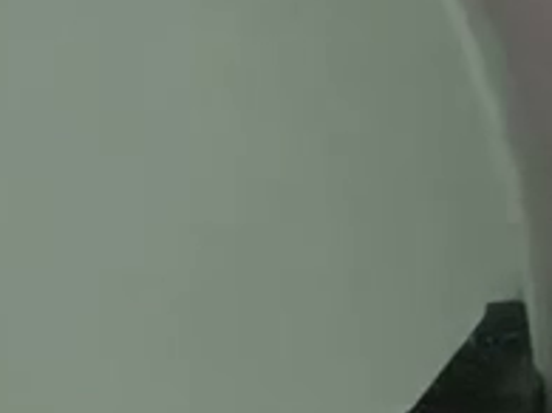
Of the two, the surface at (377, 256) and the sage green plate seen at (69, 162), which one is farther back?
The sage green plate seen at (69, 162)
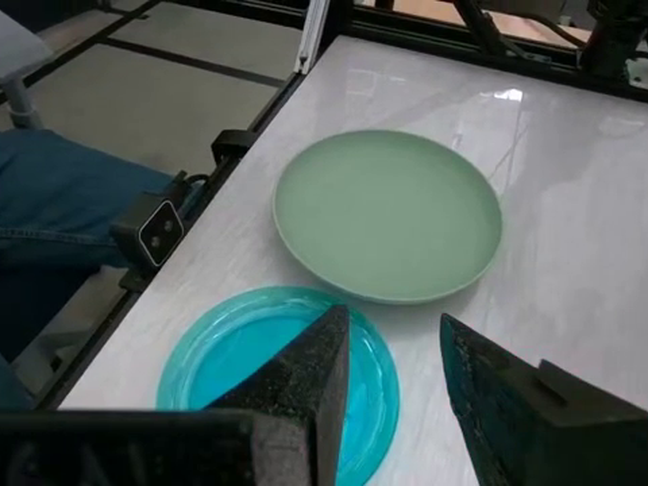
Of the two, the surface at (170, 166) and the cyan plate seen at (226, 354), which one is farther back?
The surface at (170, 166)
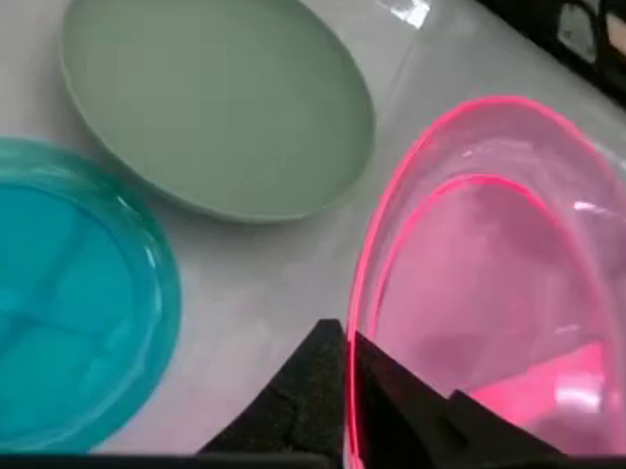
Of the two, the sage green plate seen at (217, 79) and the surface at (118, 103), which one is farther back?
The sage green plate seen at (217, 79)
